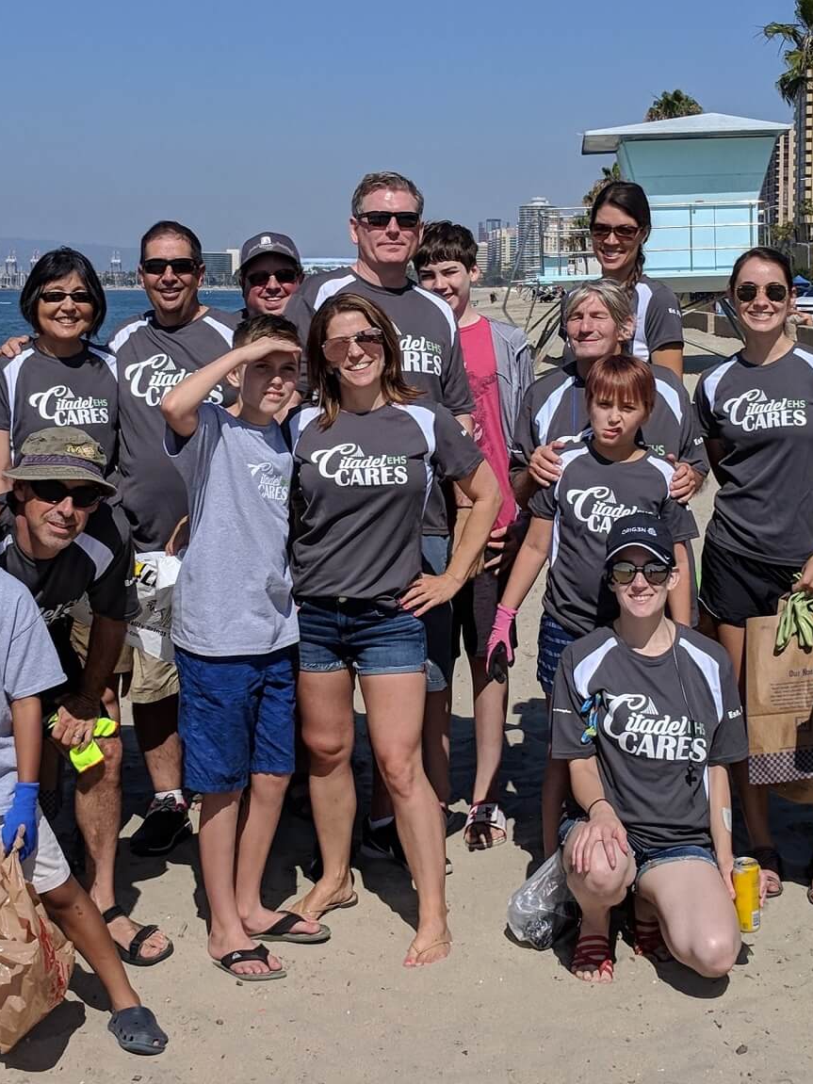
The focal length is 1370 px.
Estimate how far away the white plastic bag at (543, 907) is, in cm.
461.7
